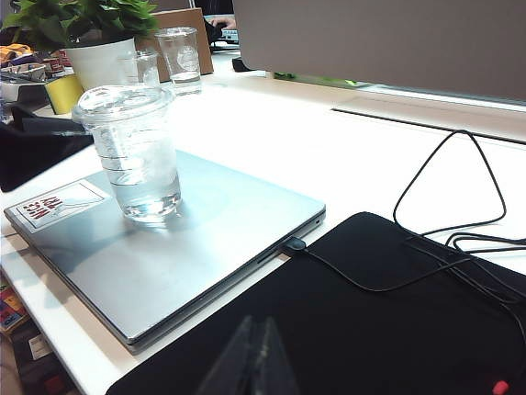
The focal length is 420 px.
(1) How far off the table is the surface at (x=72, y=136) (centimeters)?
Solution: 12.6
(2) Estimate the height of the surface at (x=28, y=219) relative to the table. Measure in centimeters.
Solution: 1.9
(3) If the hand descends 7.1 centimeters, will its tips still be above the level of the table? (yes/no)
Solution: Yes.
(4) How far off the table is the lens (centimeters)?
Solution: 24.7
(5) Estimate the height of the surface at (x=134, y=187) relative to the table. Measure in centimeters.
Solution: 6.5
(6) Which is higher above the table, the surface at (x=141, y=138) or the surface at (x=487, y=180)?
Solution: surface at (x=141, y=138)
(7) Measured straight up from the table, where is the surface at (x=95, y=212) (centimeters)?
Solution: 1.9
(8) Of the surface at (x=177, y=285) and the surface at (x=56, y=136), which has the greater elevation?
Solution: surface at (x=56, y=136)
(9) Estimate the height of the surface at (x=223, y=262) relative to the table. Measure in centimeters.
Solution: 2.0
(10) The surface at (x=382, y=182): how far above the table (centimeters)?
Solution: 0.0
